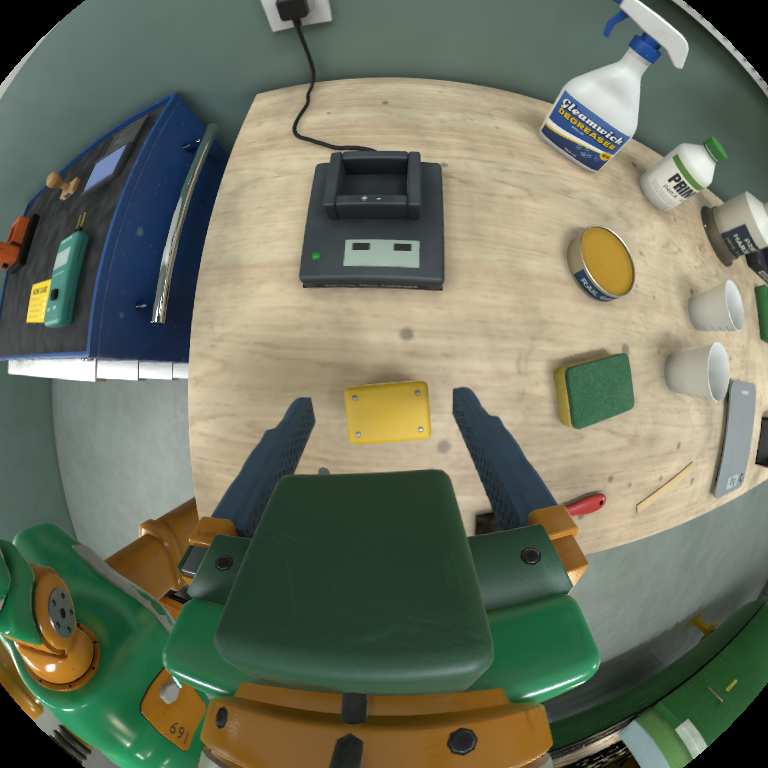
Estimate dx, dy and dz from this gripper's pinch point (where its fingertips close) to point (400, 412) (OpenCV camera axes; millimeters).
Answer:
(12, 7, 35)

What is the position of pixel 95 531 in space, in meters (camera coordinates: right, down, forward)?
(-2.309, 1.180, 1.306)

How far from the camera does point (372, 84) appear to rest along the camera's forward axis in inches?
10.95

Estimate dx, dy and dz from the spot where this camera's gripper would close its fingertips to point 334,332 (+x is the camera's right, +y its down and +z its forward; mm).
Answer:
(-49, -64, 121)

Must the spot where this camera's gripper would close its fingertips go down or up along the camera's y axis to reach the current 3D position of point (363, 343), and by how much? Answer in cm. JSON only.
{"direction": "up", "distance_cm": 5.3}

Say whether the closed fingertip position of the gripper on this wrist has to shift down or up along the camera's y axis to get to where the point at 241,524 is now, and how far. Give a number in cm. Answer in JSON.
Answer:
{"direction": "down", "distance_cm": 3.1}

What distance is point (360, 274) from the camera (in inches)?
10.11

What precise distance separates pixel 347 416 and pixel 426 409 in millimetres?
56

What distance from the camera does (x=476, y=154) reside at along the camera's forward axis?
10.91 inches

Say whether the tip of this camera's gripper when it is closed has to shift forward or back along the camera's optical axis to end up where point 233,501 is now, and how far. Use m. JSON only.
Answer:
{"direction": "back", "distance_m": 0.084}

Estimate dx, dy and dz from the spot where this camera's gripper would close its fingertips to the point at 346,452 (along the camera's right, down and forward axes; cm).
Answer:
(-3.7, 5.7, 12.3)

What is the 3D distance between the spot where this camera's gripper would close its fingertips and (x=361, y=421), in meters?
0.042

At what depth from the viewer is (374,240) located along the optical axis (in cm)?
25.5

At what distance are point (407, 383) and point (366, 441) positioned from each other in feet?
0.165

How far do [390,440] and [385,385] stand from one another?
0.039 m

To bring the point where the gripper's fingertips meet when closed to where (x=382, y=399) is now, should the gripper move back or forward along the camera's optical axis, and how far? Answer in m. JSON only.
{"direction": "forward", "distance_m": 0.036}

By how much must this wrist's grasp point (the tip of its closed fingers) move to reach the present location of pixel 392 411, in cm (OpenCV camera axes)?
(0.7, 0.7, 3.5)

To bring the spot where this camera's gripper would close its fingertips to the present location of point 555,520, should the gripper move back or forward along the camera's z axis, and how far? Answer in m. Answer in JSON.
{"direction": "back", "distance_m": 0.103}

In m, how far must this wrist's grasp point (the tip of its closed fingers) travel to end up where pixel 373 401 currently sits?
0.036

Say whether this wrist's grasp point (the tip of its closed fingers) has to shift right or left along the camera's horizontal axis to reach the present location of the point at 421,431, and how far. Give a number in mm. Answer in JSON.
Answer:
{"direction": "right", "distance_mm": 27}
